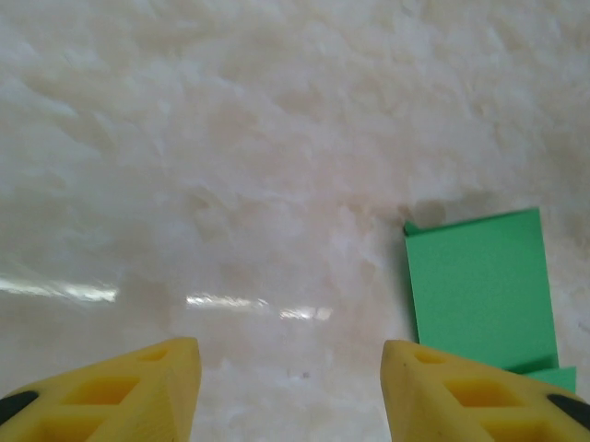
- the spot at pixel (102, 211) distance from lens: 18 cm
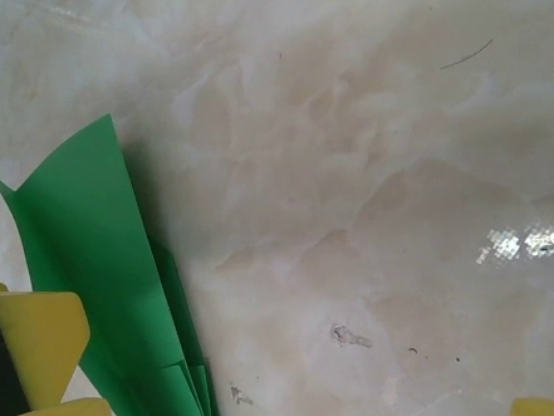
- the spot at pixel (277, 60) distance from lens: 16 cm
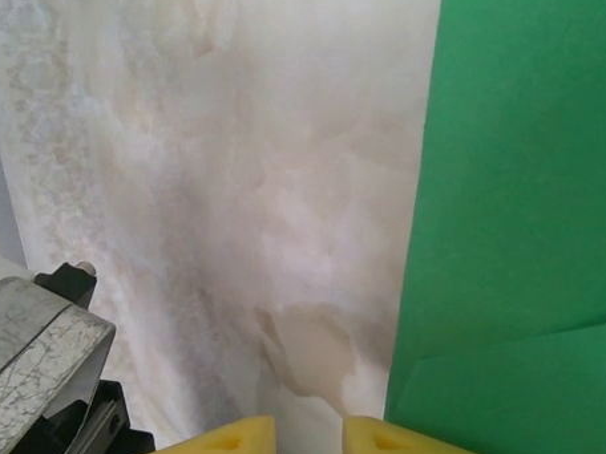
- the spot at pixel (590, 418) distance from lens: 6 cm
